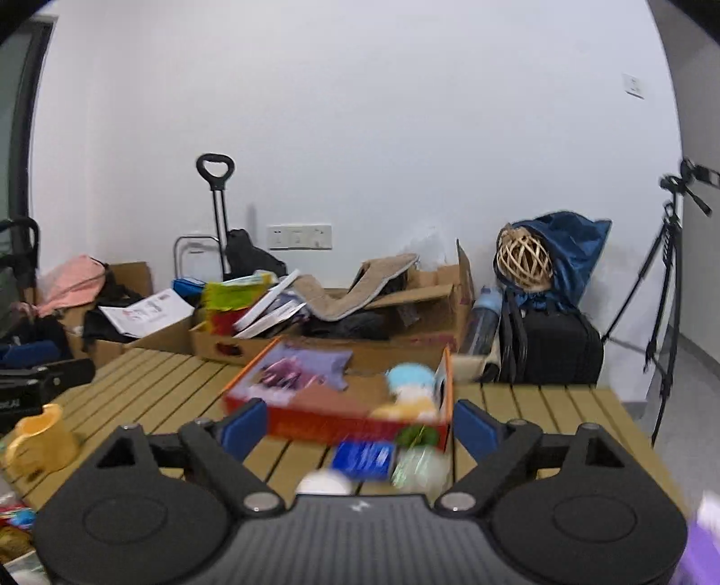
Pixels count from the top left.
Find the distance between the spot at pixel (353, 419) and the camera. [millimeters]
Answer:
About 421 mm.
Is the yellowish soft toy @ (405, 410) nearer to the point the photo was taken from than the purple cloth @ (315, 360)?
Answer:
Yes.
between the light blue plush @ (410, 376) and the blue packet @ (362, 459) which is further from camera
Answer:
The light blue plush.
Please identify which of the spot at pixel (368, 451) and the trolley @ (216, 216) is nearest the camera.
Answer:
The spot at pixel (368, 451).
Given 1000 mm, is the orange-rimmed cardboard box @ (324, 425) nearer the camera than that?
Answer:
Yes.
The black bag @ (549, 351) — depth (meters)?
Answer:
About 0.730 m.
